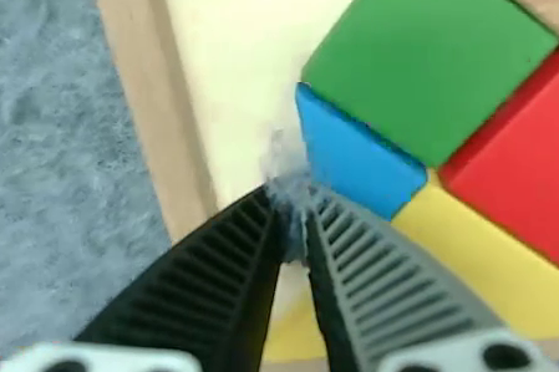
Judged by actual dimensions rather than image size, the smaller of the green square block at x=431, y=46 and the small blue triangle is the small blue triangle.
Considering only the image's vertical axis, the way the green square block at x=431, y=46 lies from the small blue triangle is up.
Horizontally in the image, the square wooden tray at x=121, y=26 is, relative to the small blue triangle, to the left.
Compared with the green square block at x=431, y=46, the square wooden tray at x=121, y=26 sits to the left in the photo.
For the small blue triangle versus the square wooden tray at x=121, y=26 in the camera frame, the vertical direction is down.
